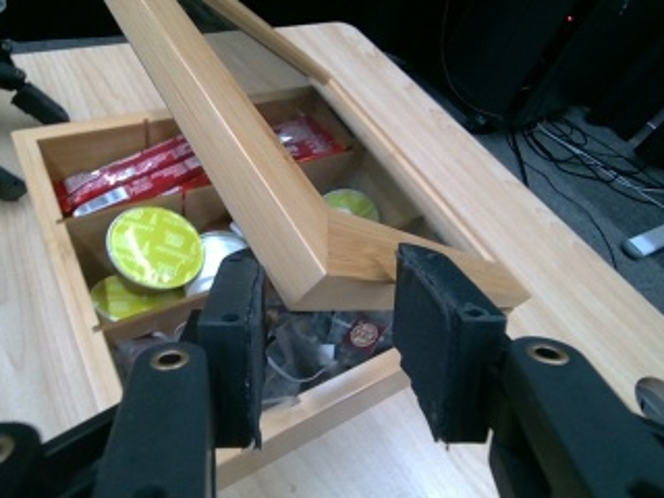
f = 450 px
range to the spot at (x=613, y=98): 1.9 m
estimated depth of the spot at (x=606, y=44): 1.6 m
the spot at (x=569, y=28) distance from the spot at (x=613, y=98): 0.7 m
